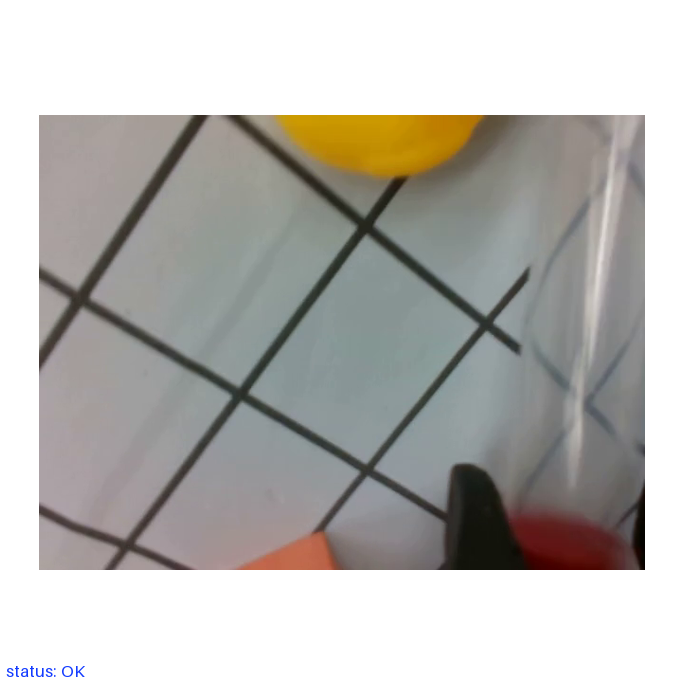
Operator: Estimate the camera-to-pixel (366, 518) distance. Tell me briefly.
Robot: The depth is 7.4 inches.
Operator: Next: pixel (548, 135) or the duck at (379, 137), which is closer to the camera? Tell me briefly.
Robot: The duck at (379, 137) is nearer.
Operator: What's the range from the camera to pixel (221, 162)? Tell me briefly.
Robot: I'd say 5.5 inches.
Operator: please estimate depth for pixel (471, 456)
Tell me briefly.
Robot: Roughly 7.4 inches from the viewpoint.
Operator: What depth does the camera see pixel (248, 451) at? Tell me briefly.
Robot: Looks like 6.5 inches.
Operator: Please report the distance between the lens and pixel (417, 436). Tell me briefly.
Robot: Around 7.1 inches.
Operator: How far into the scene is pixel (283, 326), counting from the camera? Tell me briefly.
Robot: Estimated at 6.2 inches.
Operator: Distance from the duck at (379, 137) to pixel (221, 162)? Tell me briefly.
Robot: 1.5 inches or so.
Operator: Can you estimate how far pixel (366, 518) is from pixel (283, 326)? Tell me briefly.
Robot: About 2.9 inches apart.
